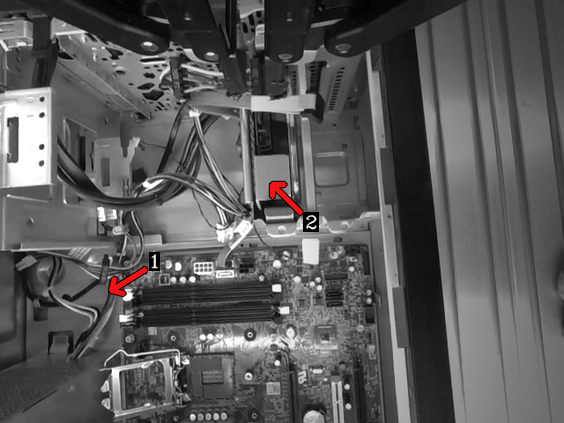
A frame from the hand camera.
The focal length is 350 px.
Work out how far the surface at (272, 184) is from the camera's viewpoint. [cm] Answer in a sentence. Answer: The depth is 20.9 centimeters.
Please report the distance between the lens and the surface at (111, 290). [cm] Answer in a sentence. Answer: I'd estimate 34.2 centimeters.
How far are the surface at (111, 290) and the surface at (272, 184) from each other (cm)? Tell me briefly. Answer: Around 23.1 centimeters, point to point.
